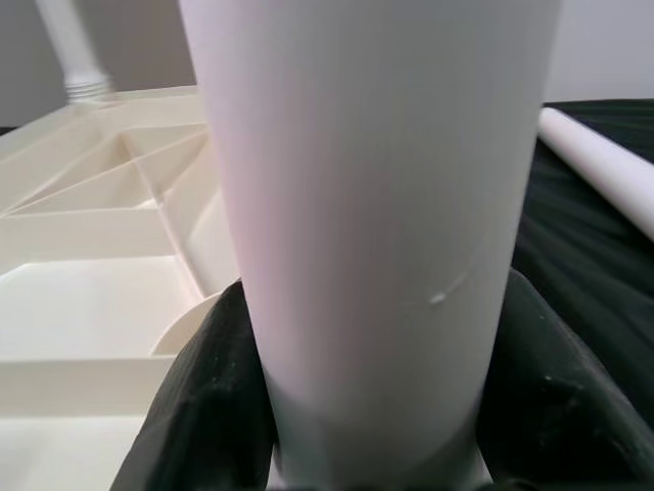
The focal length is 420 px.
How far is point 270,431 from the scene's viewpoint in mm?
65

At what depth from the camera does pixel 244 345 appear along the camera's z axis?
6.1 centimetres

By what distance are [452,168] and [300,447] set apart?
47 millimetres

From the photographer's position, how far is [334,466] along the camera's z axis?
6.2cm

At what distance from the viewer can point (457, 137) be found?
49mm

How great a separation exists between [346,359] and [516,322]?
25 mm

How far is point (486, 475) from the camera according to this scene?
0.224ft

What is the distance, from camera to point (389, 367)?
53mm

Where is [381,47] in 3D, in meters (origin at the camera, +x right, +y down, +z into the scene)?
(0.006, -0.021, 0.044)

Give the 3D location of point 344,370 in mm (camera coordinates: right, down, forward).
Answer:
(2, 17, 54)

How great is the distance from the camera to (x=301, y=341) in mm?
54

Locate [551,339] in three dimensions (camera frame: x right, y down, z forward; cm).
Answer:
(3.1, 1.3, 5.7)

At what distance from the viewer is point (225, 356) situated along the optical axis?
0.059 m

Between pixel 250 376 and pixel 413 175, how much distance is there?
3.6 cm

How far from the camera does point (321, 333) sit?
0.052 metres
